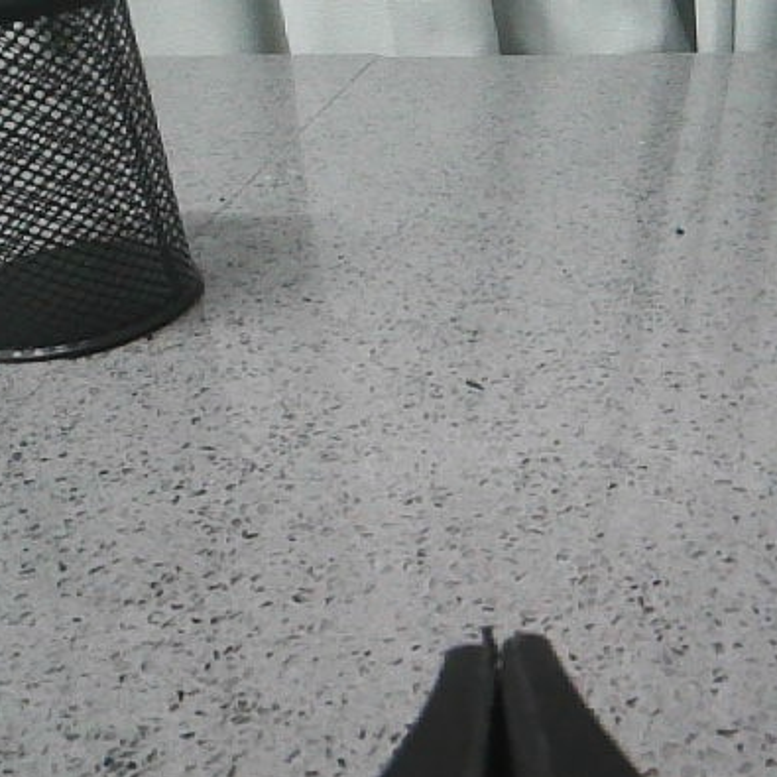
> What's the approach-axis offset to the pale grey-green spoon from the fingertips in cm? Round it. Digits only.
pale grey-green spoon not found
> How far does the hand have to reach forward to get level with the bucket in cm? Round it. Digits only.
17
